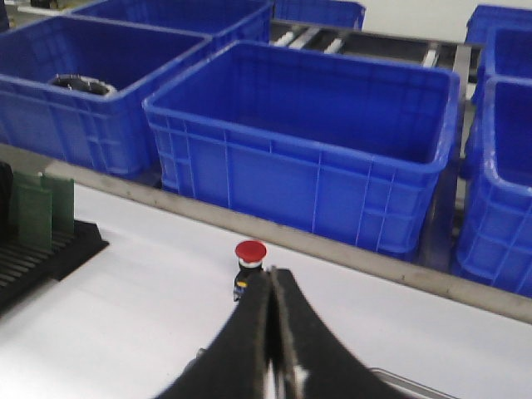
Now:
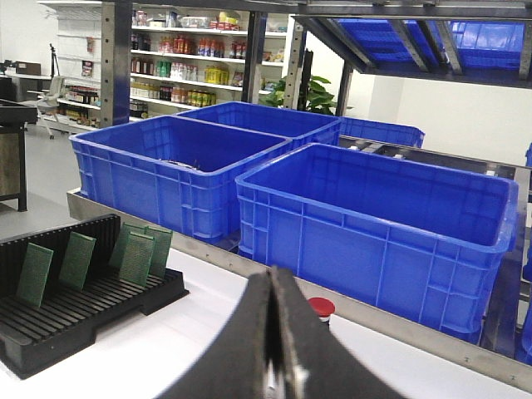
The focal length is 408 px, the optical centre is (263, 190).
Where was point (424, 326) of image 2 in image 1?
[361, 249]
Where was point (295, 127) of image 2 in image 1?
[218, 17]
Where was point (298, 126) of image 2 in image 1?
[222, 16]
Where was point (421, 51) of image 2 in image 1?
out of view
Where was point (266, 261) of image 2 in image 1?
[194, 195]
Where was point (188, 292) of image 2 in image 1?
[107, 243]
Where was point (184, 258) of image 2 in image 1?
[102, 199]
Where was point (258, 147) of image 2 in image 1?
[173, 50]
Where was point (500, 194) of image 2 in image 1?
[440, 88]
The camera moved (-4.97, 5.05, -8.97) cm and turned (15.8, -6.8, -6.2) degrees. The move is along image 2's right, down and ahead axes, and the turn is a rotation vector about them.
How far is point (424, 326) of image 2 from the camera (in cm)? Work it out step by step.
Same point in image 1: (361, 249)
Lens distortion: small
With the camera's turn undone = (361, 249) rotated by (-15.8, 6.8, 6.2) degrees = (411, 392)
Parallax in y = 392 - 326 = 66 px
Pixels from centre = 392 - 190 = 202 px
Depth = (focal length * move down - pixels from centre * move ahead) / parallax = (408 * 5.05 - 202 * (-8.97)) / 66 = (2060.4 - (-1811.94)) / 66 = 3872.34 / 66 = 58.7 cm
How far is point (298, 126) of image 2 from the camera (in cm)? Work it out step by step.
Same point in image 1: (222, 16)
Lens distortion: small
With the camera's turn undone = (222, 16) rotated by (-15.8, 6.8, 6.2) degrees = (284, 137)
Parallax in x = 284 - 298 = -14 px
Pixels from centre = 284 - 263 = 21 px
Depth = (focal length * move right - pixels from centre * move ahead) / parallax = (408 * (-4.97) - 21 * (-8.97)) / (-14) = (-2027.76 - (-188.37)) / (-14) = -1839.39 / (-14) = 131.4 cm
